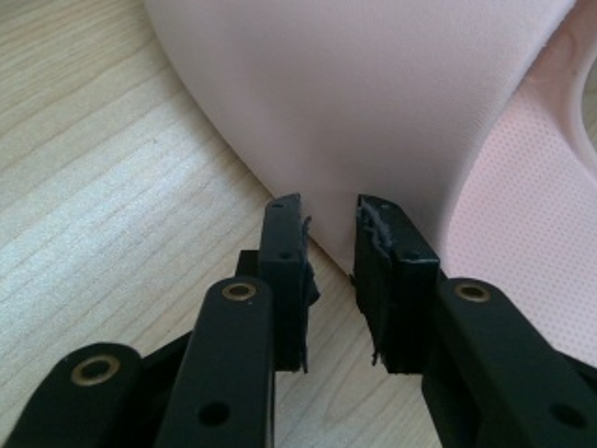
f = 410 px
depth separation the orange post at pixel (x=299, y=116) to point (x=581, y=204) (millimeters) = No orange post visible
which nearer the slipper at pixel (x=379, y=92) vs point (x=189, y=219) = slipper at pixel (x=379, y=92)
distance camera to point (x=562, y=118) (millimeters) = 182
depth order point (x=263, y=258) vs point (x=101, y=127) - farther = point (x=101, y=127)
